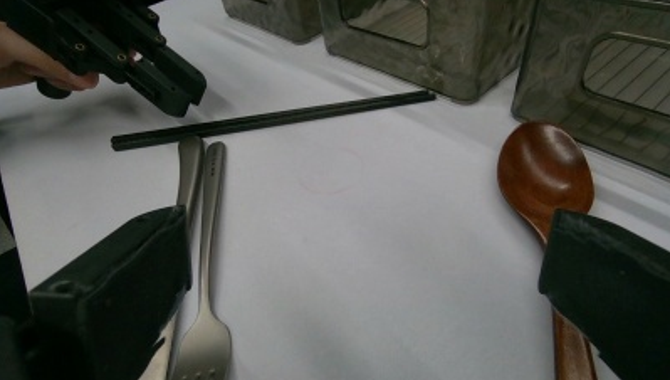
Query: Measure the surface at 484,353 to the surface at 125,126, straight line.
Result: 299mm.
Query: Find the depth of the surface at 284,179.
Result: 221mm.
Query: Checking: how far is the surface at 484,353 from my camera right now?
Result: 137mm.
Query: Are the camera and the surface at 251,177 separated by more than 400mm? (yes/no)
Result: No.
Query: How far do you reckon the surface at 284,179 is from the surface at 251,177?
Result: 23mm.
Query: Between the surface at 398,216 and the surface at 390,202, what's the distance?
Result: 10mm.
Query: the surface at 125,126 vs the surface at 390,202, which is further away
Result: The surface at 125,126.
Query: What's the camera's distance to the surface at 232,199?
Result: 216mm.
